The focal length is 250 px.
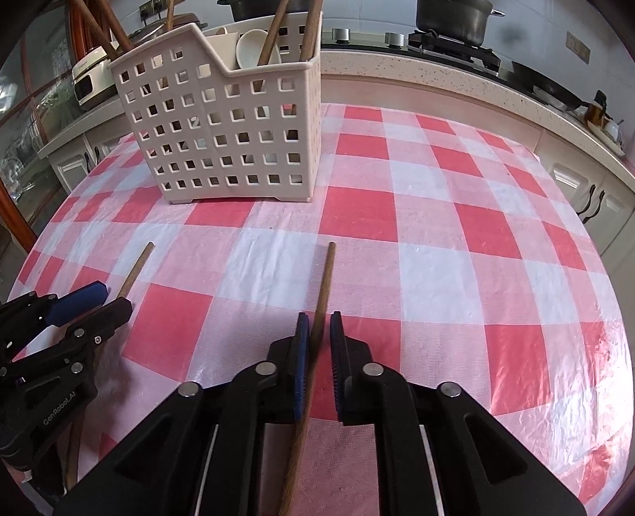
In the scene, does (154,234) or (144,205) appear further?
(144,205)

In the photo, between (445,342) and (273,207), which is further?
(273,207)

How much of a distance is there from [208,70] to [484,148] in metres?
0.352

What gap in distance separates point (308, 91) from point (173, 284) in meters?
0.151

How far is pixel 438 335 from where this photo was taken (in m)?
0.125

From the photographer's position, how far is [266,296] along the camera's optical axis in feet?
0.475

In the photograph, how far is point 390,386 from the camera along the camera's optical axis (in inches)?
2.67

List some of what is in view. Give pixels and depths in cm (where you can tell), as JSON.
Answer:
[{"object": "stove", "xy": [455, 50]}, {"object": "white perforated utensil basket", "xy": [221, 135], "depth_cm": 14.8}, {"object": "white spoon", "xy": [253, 47]}]

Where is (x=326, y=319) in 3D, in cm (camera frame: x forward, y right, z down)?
(13.5, 0.5, 3.4)

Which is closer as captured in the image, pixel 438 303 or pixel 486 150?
pixel 438 303

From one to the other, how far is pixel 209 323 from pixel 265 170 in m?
0.112

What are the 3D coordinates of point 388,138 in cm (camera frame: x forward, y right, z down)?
(27.1, 8.6, -14.6)

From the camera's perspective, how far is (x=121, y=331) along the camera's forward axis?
12.7 cm

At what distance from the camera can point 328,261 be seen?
159 mm

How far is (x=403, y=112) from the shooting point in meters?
0.340

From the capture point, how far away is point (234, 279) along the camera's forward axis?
153 mm

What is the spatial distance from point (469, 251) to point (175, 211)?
0.247m

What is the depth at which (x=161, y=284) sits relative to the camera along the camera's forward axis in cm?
15.1
